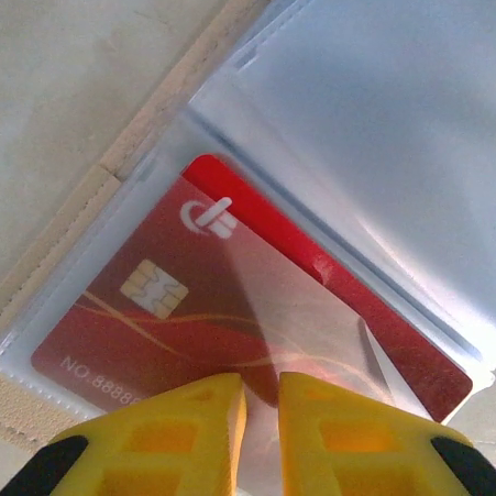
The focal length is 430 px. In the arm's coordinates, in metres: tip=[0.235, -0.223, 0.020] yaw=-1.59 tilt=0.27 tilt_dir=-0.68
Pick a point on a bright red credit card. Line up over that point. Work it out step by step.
Bright red credit card: at (229, 298)
Spot straight below the gripper: (255, 383)
Gap right in the picture ≈ -0.006 m
Gap up in the picture ≈ 0.021 m
Picture right, in the arm's axes = (cos(yaw), sin(yaw)) = (cos(-1.59), sin(-1.59)) = (-0.019, -1.000)
Picture up, in the arm's axes = (-sin(yaw), cos(yaw)) = (1.000, -0.019)
Move = gap right * picture right + gap up * picture up = -0.006 * (-0.019, -1.000) + 0.021 * (1.000, -0.019) = (0.021, 0.006) m
Target = tip + move = (0.235, -0.223) + (0.021, 0.006) = (0.256, -0.217) m
Distance to move = sqrt(0.021^2 + 0.006^2) = 0.022 m
Lined up before moving (within 0.02 m)? 0.022 >= 0.02, so no
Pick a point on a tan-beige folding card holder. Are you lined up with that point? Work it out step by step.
Tan-beige folding card holder: at (86, 194)
Spot straight below the gripper: (255, 383)
Gap right in the picture ≈ -0.034 m
Gap up in the picture ≈ 0.042 m
Picture right, in the arm's axes = (cos(yaw), sin(yaw)) = (cos(-1.59), sin(-1.59)) = (-0.019, -1.000)
Picture up, in the arm's axes = (-sin(yaw), cos(yaw)) = (1.000, -0.019)
Move = gap right * picture right + gap up * picture up = -0.034 * (-0.019, -1.000) + 0.042 * (1.000, -0.019) = (0.043, 0.033) m
Target = tip + move = (0.235, -0.223) + (0.043, 0.033) = (0.278, -0.190) m
Distance to move = sqrt(0.043^2 + 0.033^2) = 0.054 m
Lined up (within 0.02 m)? 0.054 >= 0.02, so no
